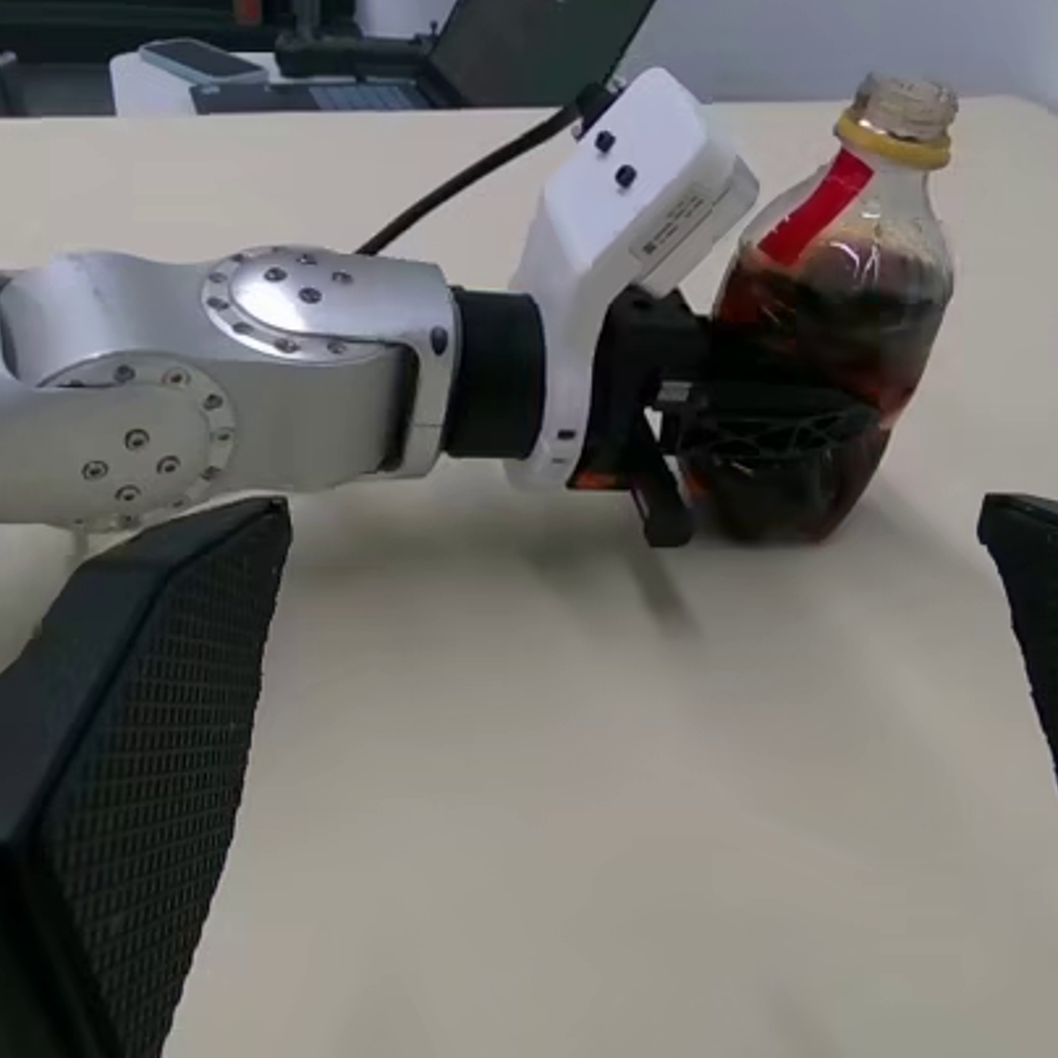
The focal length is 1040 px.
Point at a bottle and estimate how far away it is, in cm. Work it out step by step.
Pixel: (839, 284)
Edges: (747, 537), (912, 81)
Size in pixels = √((912 - 747)² + (537 - 81)²) = 485 px
Real size ≈ 14.1 cm
Distance = focal length · real size / size in pixels = 1040 · 14.1 / 485 = 30.2 cm
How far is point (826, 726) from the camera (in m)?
0.276
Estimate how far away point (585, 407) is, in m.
0.276
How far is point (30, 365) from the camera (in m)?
0.221
